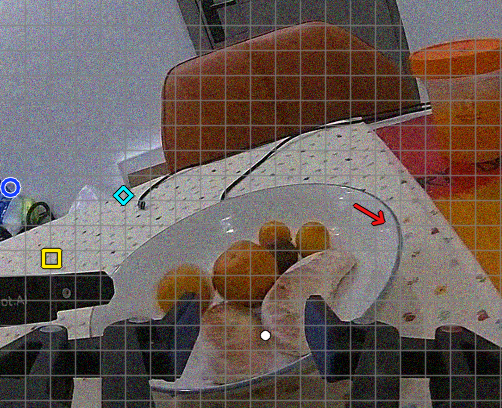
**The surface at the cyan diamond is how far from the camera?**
620 mm

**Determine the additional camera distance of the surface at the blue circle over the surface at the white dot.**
1700 mm

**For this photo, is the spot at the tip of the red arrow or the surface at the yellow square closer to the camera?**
the spot at the tip of the red arrow

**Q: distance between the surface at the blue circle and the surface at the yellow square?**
1768 mm

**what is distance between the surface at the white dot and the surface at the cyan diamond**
464 mm

